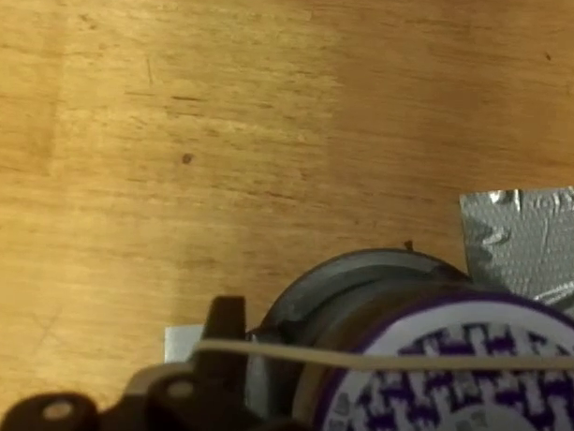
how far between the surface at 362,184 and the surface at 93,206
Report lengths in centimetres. 10.4 centimetres
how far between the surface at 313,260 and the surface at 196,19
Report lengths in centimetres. 10.6 centimetres
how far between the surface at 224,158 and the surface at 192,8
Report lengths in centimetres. 6.1 centimetres
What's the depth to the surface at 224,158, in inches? 10.5 inches
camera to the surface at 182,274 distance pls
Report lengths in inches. 10.4 inches
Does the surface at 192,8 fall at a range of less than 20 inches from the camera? Yes
